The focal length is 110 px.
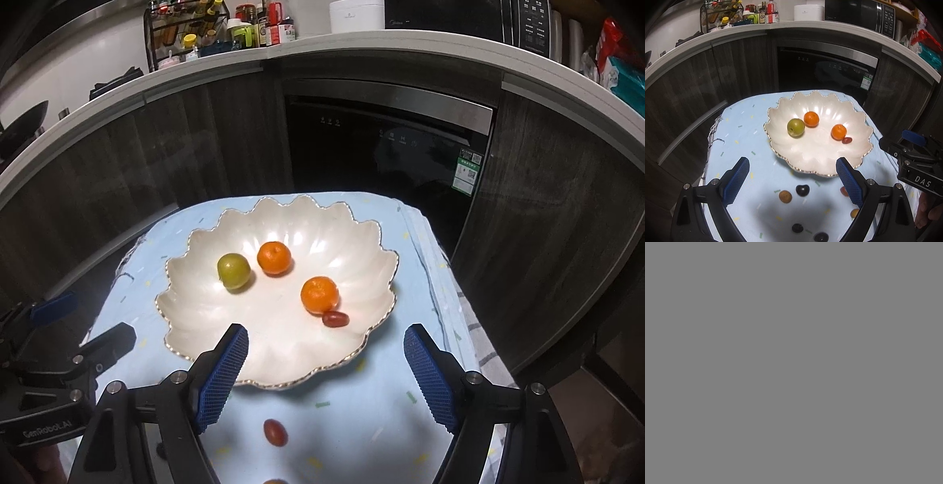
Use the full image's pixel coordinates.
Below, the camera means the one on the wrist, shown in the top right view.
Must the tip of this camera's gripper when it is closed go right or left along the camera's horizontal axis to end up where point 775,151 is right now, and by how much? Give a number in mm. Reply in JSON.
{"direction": "left", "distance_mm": 32}

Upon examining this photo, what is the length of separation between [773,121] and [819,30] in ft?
1.632

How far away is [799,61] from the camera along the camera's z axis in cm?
58.7

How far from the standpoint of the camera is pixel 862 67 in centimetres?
40.3

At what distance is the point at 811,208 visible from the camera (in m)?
0.189

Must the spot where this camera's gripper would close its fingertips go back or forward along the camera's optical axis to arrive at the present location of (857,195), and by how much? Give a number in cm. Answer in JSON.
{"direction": "back", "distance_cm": 7.1}

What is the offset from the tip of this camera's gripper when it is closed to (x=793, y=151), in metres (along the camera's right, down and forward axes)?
(0.004, 0.028, 0.150)

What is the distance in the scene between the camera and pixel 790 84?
0.744 metres

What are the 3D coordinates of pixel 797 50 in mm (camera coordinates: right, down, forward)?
(33, -435, 547)

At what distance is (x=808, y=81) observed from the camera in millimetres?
646

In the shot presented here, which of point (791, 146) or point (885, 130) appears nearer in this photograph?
point (791, 146)

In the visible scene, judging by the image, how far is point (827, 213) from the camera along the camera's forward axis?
0.582 feet

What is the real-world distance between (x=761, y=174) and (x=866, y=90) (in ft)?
1.854

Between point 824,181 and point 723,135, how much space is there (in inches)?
12.60

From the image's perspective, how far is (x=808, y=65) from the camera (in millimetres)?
575

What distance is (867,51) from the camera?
1.107ft

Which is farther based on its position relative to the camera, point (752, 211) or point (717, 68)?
point (717, 68)

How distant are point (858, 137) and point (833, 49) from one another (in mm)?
427

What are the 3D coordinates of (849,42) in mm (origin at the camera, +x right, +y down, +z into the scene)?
(258, -377, 360)

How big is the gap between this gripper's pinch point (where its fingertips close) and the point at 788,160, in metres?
0.105

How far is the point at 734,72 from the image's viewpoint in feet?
1.683

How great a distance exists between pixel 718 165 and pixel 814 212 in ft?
0.851

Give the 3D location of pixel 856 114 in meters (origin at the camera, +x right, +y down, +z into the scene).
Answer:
(0.198, -0.037, 0.310)

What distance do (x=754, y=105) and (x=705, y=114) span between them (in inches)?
12.31

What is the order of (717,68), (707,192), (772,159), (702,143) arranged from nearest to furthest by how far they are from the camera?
(707,192), (772,159), (717,68), (702,143)

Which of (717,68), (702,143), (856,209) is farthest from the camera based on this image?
(702,143)

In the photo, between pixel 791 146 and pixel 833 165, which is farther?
pixel 791 146
